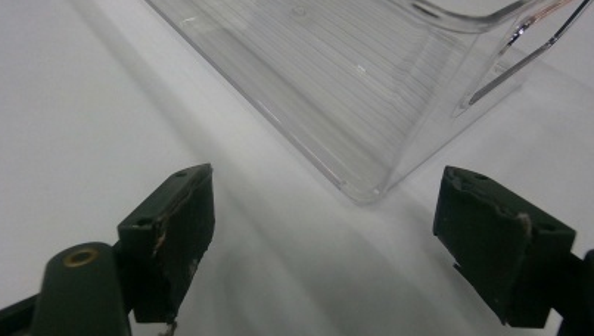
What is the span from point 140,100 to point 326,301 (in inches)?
4.76

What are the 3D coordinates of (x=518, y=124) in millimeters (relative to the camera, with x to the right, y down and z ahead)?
(116, -23, 169)

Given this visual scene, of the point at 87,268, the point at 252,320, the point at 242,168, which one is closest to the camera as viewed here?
the point at 87,268

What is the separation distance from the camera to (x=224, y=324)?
9.7cm

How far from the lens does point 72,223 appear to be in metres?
0.111

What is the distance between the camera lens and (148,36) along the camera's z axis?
18.1cm

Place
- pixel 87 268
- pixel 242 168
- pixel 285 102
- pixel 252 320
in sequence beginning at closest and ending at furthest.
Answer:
1. pixel 87 268
2. pixel 252 320
3. pixel 242 168
4. pixel 285 102

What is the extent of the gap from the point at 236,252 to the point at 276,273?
0.051 feet

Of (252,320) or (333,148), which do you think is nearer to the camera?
(252,320)

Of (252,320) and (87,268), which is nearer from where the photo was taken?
(87,268)

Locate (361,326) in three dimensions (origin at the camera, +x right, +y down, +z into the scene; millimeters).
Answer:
(21, 50, 101)

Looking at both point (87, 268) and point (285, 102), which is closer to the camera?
point (87, 268)

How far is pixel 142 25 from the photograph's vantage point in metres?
0.187

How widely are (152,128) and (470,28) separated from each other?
0.408ft

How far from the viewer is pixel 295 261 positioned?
111 mm

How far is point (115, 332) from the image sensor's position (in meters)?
0.044

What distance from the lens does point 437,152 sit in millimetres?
149

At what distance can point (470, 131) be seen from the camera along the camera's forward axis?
6.33 inches

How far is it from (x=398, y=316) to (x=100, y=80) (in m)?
0.167

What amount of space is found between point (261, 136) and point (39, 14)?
158 mm

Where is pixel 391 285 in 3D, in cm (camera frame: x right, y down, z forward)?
(3.2, 4.0, 11.0)

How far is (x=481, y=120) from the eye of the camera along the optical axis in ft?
0.550

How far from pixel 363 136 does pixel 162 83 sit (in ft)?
0.335
